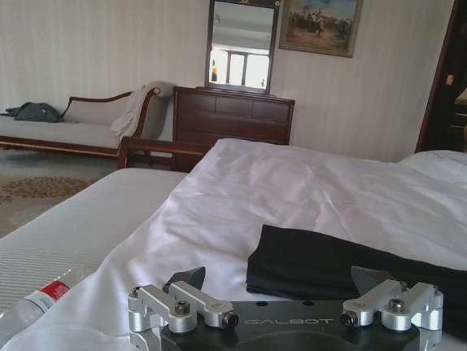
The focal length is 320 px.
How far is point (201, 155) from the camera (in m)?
1.698
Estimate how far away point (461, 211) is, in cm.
90.5
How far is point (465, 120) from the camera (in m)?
3.475
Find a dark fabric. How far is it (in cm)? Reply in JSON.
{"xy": [306, 278], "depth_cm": 43.7}
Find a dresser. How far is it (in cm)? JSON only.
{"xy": [208, 114], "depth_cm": 310.8}
